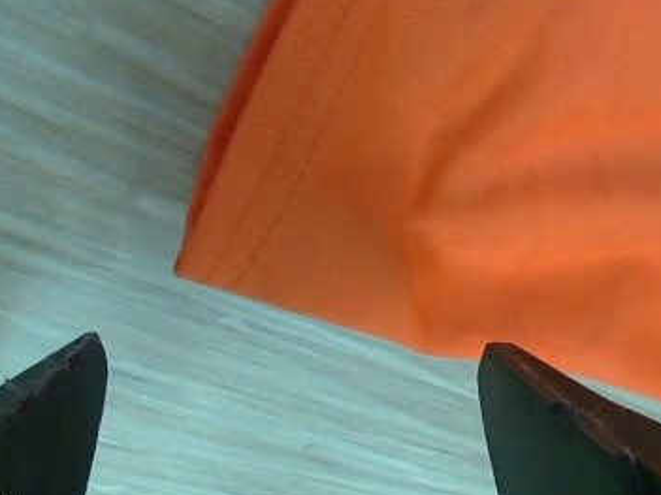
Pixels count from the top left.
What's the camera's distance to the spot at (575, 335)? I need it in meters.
Approximately 0.203 m
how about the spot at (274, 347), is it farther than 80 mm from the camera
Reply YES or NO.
YES
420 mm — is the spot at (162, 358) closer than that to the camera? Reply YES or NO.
YES
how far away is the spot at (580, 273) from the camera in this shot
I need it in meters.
Approximately 0.199 m
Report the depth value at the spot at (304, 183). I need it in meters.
Approximately 0.169 m
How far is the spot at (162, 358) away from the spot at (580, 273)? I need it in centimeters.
Approximately 11.2 cm
